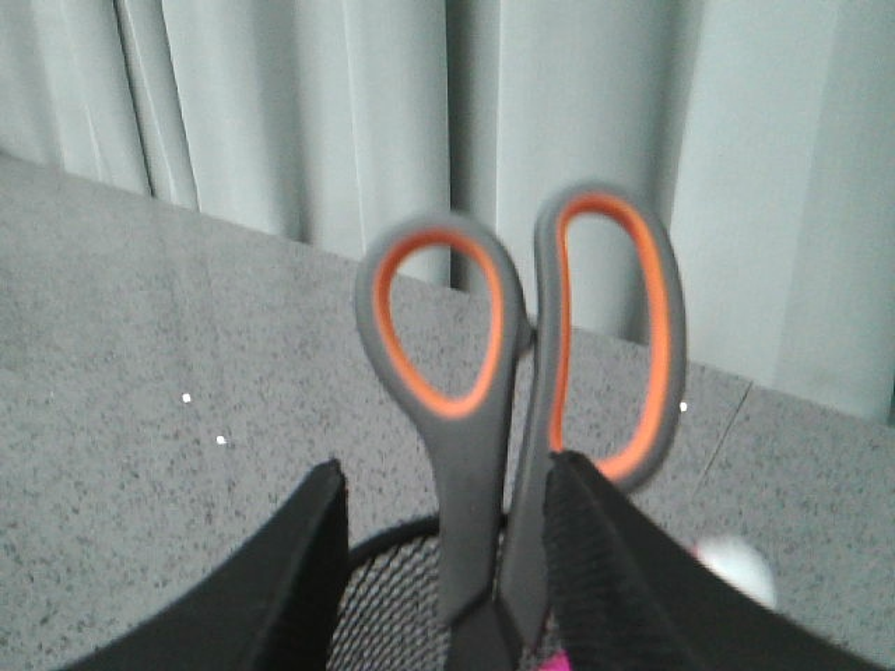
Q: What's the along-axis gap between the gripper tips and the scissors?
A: approximately 0.024 m
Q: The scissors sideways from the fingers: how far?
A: right by 0.009 m
